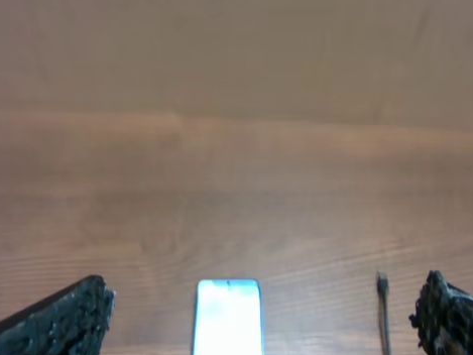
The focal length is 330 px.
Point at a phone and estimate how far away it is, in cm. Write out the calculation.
Pixel: (228, 321)
Edge pixels: (194, 318), (263, 318)
Span in the image = 263 - 194 = 69 px
Physical span ≈ 7.8 cm
Depth = focal length * physical span / span in the image = 330 * 7.8 / 69 = 37.3 cm
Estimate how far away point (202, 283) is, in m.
0.392
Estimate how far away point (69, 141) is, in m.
0.503
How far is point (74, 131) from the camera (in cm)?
51.6
